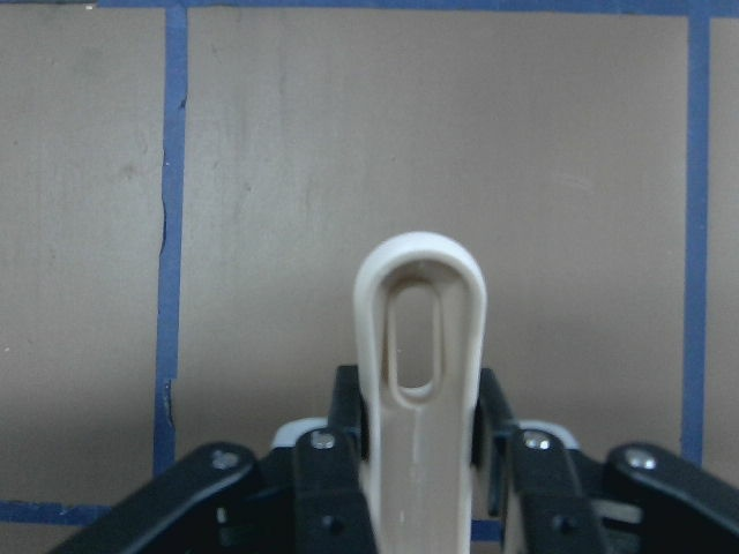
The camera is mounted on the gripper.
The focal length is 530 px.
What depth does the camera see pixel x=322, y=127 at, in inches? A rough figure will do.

10in from the camera.

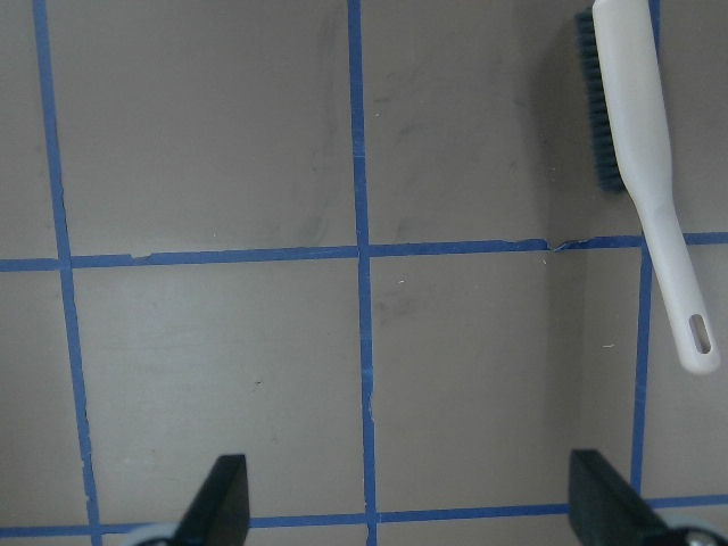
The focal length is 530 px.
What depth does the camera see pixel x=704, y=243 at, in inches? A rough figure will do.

17in from the camera.

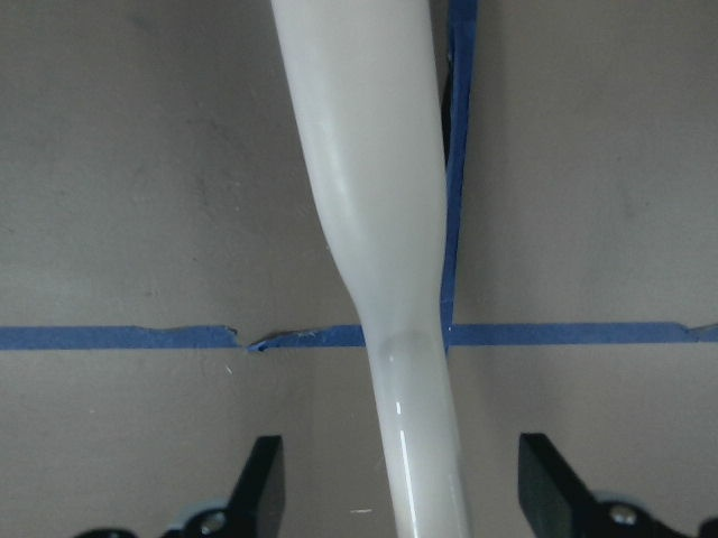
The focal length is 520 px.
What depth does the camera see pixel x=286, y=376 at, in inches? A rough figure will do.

9in from the camera.

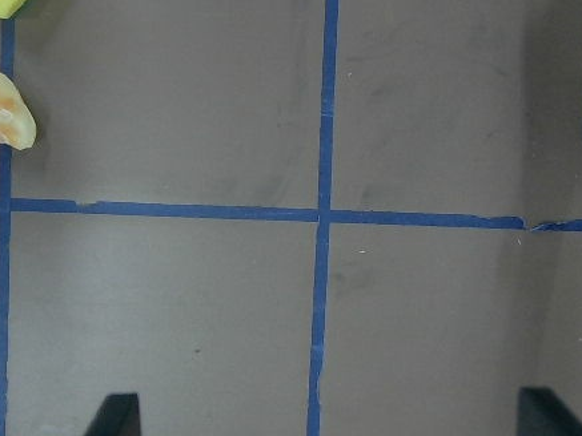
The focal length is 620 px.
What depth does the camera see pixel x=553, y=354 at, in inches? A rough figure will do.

19in from the camera.

